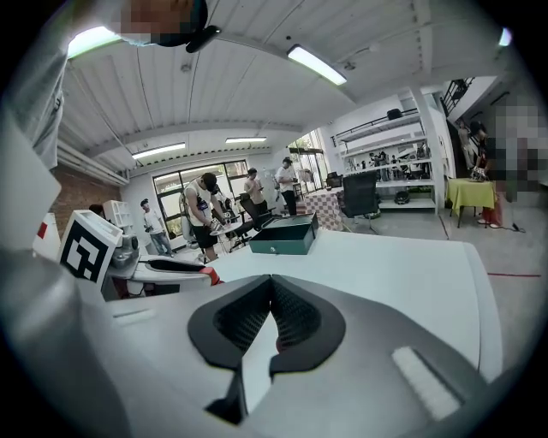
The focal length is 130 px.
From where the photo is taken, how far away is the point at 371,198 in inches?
62.12

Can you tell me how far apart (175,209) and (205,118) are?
10.635ft

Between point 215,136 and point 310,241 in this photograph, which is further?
point 215,136

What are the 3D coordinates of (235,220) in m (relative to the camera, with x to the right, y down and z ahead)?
(-0.743, 0.113, 2.405)

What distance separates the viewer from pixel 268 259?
44.8 cm

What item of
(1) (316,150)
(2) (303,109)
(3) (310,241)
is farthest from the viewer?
(1) (316,150)

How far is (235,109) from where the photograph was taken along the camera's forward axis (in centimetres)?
223.8

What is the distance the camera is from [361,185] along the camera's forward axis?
155.6 cm

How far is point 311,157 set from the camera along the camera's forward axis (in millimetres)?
5560

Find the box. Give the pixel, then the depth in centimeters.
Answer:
(285,234), 58.2 centimeters

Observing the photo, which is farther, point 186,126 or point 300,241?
point 186,126

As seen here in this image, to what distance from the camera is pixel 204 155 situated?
154.39 inches

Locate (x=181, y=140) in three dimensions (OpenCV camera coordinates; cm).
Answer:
(-238.3, -191.0, 266.8)

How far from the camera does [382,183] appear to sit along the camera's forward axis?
2.351 meters

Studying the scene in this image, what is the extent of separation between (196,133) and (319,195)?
2.861 m

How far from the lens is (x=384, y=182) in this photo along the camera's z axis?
2.386 meters

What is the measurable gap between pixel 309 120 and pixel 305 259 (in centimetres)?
433.7

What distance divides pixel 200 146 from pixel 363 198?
4342 millimetres
